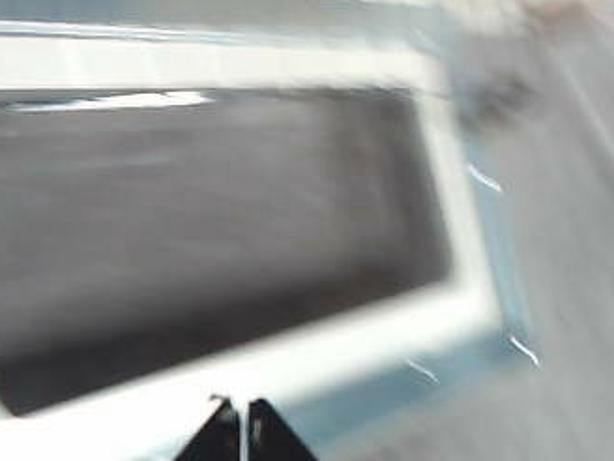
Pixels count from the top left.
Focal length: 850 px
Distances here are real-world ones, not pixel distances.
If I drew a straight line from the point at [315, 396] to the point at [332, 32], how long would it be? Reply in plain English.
approx 16.6 cm

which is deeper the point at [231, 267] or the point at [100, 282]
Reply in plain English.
The point at [231, 267] lies farther out.

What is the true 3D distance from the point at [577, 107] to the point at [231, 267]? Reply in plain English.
Roughly 31.9 cm.

